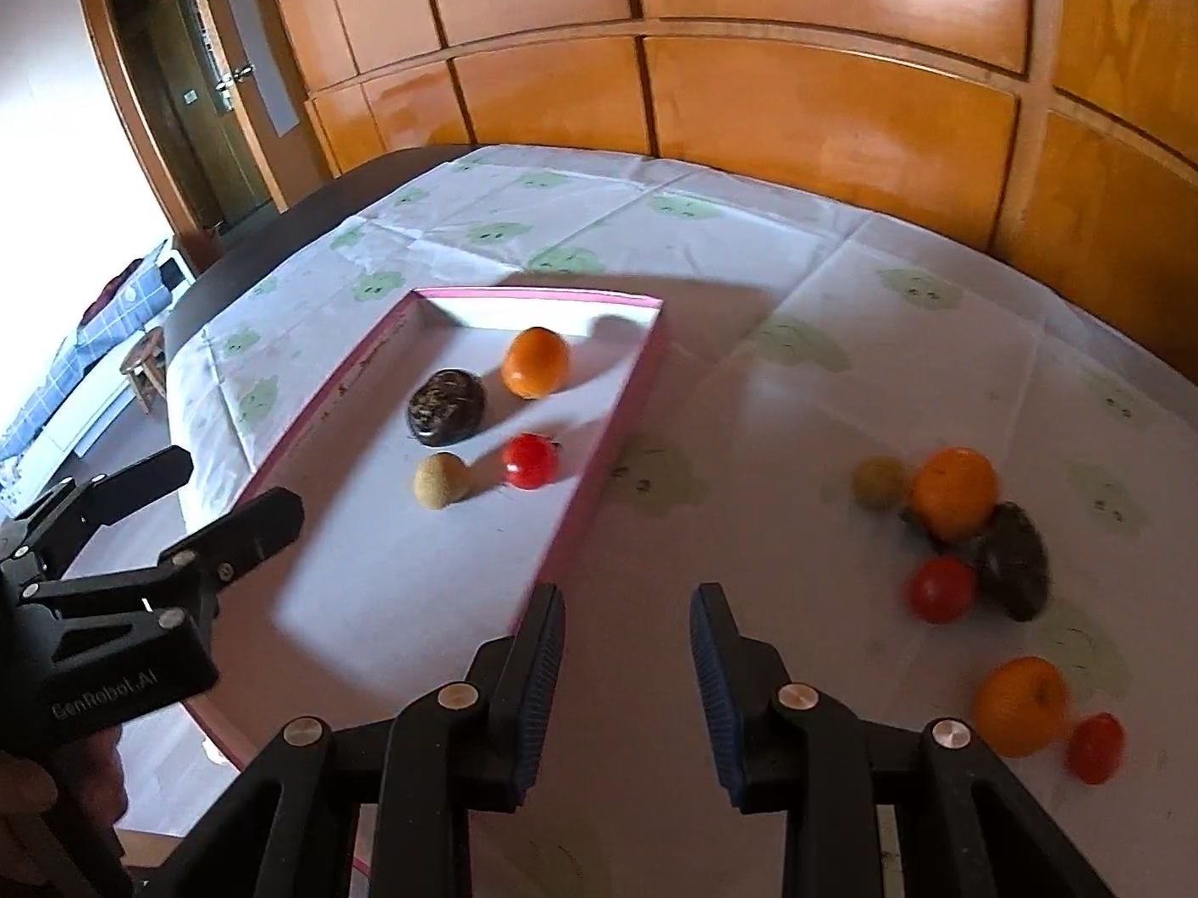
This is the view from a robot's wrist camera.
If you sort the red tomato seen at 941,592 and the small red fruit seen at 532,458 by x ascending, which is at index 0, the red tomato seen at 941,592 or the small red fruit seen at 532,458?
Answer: The small red fruit
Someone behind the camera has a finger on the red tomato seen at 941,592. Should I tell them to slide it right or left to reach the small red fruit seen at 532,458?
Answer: Left
